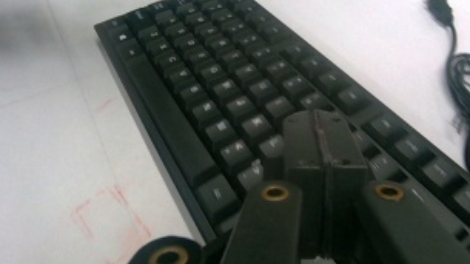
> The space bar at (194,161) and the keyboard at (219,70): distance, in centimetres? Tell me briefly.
Straight-line distance, the space bar at (194,161) to the keyboard at (219,70): 7.2 centimetres.
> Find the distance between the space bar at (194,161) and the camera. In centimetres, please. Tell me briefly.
From where the picture was taken, the space bar at (194,161) is about 18.0 centimetres away.
